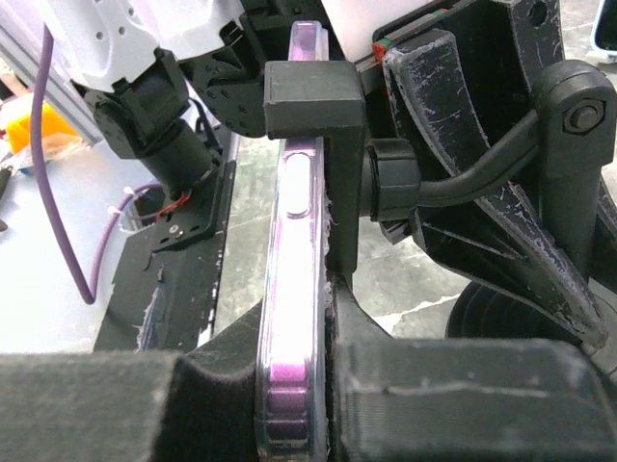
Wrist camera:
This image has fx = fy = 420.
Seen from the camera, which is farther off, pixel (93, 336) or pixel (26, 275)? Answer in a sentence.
Pixel (26, 275) lies farther out.
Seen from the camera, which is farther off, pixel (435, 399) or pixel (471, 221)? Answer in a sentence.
Pixel (471, 221) lies farther out.
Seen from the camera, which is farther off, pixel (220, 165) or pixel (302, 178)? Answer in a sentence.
Pixel (220, 165) lies farther out.
